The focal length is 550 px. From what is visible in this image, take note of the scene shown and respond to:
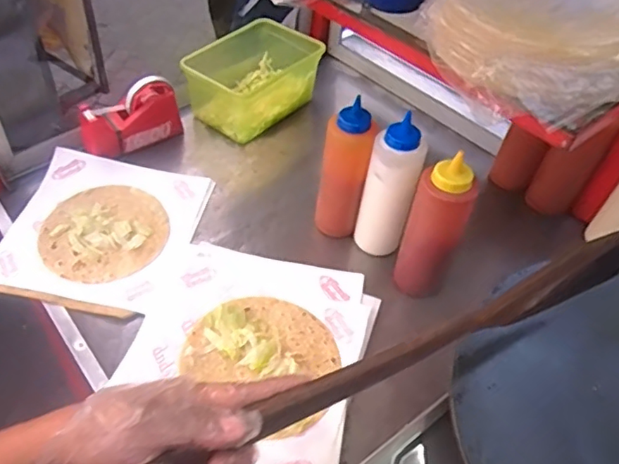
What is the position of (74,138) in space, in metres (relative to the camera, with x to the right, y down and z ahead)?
(-0.380, -0.151, 0.844)

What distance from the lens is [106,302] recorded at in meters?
0.675

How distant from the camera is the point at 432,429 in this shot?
491 mm

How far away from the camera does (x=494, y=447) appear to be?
1.450 ft

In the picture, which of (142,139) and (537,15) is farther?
(142,139)

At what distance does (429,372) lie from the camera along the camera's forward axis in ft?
2.010

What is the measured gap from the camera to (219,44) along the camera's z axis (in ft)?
3.129

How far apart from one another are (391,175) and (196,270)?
0.906ft

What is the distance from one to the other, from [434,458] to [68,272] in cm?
49.5

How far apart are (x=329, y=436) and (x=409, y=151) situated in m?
0.326

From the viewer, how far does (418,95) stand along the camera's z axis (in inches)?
41.99

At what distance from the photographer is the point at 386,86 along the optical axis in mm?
1085

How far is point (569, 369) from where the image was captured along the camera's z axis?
510 mm

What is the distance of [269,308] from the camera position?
0.690 m

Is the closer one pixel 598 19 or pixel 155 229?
pixel 598 19

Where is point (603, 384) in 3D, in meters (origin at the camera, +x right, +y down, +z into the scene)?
(0.241, 0.127, 0.503)

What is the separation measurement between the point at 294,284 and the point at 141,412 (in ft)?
1.304

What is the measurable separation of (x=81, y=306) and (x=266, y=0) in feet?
1.464

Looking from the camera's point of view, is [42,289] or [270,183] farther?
[270,183]

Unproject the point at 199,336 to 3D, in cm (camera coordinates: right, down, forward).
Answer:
(-13.2, 12.5, 65.0)

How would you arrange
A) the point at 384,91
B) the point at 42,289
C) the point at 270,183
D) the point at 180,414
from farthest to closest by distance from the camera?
the point at 384,91, the point at 270,183, the point at 42,289, the point at 180,414

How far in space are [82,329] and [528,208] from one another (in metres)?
0.667

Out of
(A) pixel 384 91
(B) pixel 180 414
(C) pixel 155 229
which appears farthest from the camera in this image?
(A) pixel 384 91
